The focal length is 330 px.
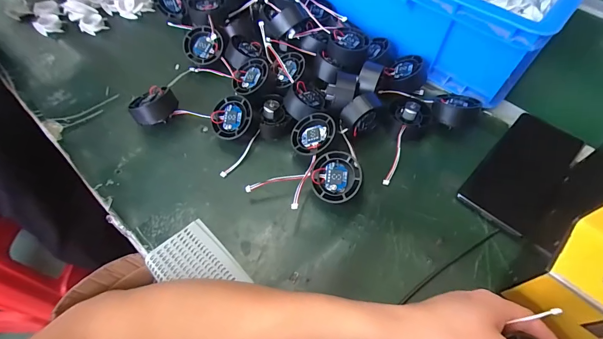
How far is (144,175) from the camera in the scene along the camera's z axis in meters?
0.363

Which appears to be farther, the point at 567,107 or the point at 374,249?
the point at 567,107

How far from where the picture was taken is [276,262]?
12.49 inches

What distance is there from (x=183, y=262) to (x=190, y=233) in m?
0.029

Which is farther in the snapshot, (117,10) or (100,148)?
(117,10)

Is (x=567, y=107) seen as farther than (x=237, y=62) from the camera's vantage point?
Yes

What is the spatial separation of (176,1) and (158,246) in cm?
38.5

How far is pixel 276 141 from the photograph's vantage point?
1.319 ft

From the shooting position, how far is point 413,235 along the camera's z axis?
338mm

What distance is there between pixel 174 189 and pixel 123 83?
204mm

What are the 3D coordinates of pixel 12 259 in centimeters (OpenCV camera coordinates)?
(-65.6, 20.5, 75.0)

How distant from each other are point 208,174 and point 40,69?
303 mm

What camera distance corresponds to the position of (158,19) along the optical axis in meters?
0.546

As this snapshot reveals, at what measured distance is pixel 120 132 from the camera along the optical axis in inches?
16.11

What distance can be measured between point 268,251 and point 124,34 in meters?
0.425

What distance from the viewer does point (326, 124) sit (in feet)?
1.196

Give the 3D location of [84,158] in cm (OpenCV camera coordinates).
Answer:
(-23.9, -1.2, 36.5)

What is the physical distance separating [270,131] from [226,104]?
0.199 ft

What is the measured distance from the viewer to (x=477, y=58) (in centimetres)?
39.2

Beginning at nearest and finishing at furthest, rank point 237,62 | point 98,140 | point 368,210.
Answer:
1. point 368,210
2. point 98,140
3. point 237,62

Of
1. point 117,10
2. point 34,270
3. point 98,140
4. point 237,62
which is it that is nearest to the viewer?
point 98,140

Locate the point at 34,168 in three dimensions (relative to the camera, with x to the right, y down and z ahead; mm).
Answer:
(-535, -2, 663)

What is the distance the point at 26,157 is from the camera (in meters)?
0.610
